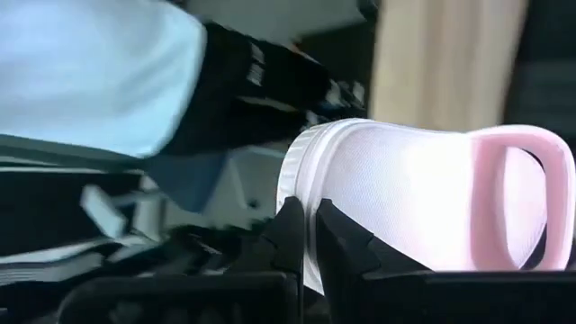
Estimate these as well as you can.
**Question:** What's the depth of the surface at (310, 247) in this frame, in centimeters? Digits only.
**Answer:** 9.9

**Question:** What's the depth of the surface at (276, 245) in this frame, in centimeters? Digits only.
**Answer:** 6.9

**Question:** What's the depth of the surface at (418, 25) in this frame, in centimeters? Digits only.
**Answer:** 44.5

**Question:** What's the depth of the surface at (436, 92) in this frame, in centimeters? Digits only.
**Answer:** 42.6

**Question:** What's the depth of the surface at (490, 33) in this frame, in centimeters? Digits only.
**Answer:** 39.4

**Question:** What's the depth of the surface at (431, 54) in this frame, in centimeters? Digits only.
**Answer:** 43.3

